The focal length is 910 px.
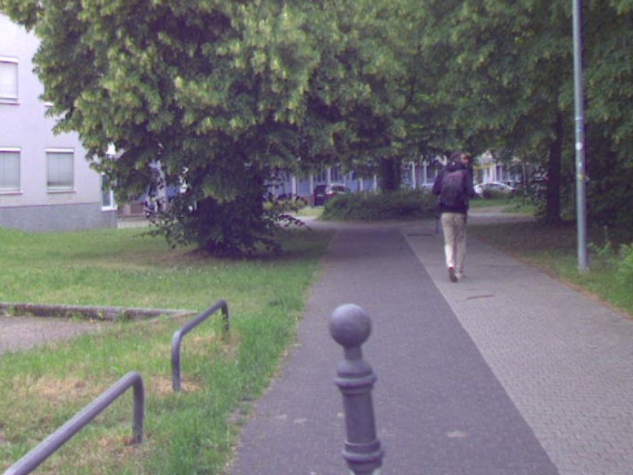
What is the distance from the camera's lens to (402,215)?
30965 millimetres

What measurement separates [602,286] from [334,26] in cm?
634

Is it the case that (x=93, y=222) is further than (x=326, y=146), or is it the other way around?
(x=93, y=222)

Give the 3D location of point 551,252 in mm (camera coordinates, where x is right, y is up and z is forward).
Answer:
(4244, -242, 17409)

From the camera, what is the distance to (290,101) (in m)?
14.0

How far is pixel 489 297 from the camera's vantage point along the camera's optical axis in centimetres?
1131

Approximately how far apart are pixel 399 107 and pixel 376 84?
555 millimetres

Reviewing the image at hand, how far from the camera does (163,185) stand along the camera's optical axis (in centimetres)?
1646

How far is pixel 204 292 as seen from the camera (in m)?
11.7

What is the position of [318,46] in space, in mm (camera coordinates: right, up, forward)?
(6, 3206, 15628)

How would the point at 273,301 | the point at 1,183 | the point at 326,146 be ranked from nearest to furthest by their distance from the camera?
the point at 273,301 < the point at 326,146 < the point at 1,183

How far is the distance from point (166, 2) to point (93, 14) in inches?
52.1

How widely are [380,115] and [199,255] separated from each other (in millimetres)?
4588

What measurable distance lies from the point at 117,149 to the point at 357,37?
4.56 meters

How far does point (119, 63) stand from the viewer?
14313 millimetres

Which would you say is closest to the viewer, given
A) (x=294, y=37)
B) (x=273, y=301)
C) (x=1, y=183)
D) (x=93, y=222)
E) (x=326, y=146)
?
(x=273, y=301)

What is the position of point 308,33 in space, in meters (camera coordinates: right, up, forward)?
(-0.16, 3.46, 15.73)

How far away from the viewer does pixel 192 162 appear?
15152 mm

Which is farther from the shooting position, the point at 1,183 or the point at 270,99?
the point at 1,183

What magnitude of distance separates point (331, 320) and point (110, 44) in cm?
735

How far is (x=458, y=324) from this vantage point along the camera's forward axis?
9161 mm

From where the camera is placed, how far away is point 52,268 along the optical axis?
17005mm

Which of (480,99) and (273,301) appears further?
(480,99)
